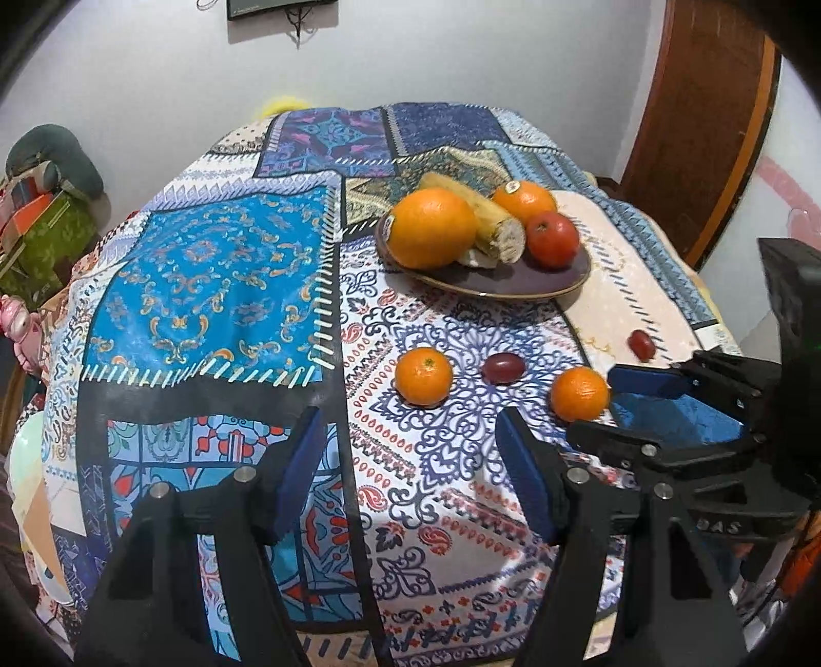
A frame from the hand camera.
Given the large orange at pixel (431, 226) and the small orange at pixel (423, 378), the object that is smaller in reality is the small orange.
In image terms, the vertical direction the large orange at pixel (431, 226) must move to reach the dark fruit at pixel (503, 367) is down.
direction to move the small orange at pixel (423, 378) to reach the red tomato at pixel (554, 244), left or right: right
